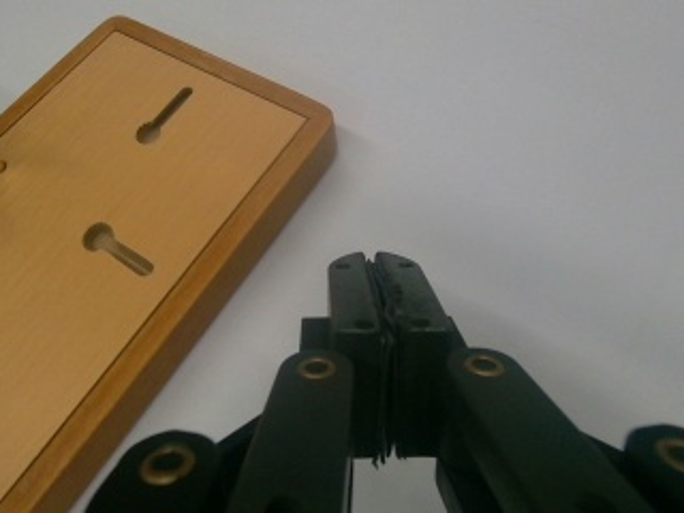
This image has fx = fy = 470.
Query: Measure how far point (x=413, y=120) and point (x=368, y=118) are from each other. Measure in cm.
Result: 1.9 cm
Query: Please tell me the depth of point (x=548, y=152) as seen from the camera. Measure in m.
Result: 0.187 m
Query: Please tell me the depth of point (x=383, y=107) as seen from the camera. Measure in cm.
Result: 20.0 cm
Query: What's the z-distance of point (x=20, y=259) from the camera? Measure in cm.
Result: 15.9 cm
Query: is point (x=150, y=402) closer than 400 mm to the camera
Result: yes
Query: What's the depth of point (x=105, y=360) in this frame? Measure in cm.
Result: 14.4 cm
